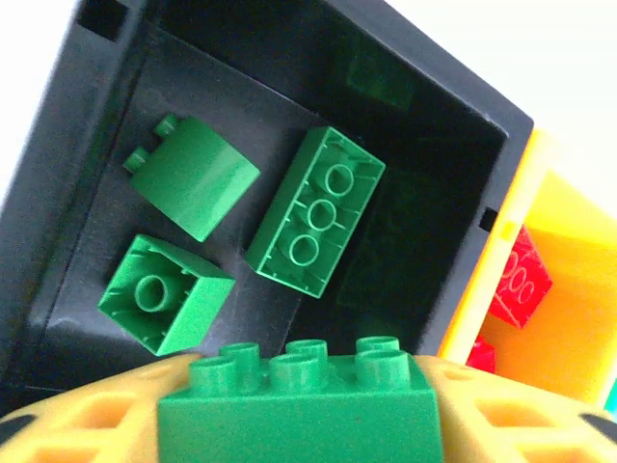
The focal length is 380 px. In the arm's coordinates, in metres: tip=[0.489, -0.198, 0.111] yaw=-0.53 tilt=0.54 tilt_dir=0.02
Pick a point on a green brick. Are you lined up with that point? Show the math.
Green brick: at (303, 405)
Spot straight below the gripper: (230, 295)
Gap right in the picture ~ -0.014 m (as if seen from straight overhead; perspective puts the point's pixel right of the landing spot)
Gap up in the picture ~ 0.012 m (as if seen from straight overhead; perspective puts the point's pixel below the landing spot)
Picture right, in the arm's axes = (cos(yaw), sin(yaw)) = (cos(-0.53), sin(-0.53)) = (0.863, -0.506)
Picture up, in the arm's axes = (-sin(yaw), cos(yaw)) = (0.506, 0.863)
Move = gap right * picture right + gap up * picture up = -0.014 * (0.863, -0.506) + 0.012 * (0.506, 0.863) = (-0.006, 0.017) m
New position = tip + move = (0.489, -0.198) + (-0.006, 0.017) = (0.483, -0.181) m
Length of the move = sqrt((-0.006)**2 + 0.017**2) = 0.018 m
Lined up (within 0.02 m)? 0.018 < 0.02, so yes
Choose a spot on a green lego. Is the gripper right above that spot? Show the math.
Green lego: at (166, 294)
Spot straight below the gripper: (230, 295)
Gap right in the picture ~ -0.025 m
Gap up in the picture ~ 0.006 m
Picture right, in the arm's axes = (cos(yaw), sin(yaw)) = (cos(-0.53), sin(-0.53)) = (0.863, -0.506)
Picture up, in the arm's axes = (-sin(yaw), cos(yaw)) = (0.506, 0.863)
Move = gap right * picture right + gap up * picture up = -0.025 * (0.863, -0.506) + 0.006 * (0.506, 0.863) = (-0.019, 0.018) m
New position = tip + move = (0.489, -0.198) + (-0.019, 0.018) = (0.470, -0.180) m
Length of the move = sqrt((-0.019)**2 + 0.018**2) = 0.026 m
Lined up (within 0.02 m)? 0.026 >= 0.02, so no
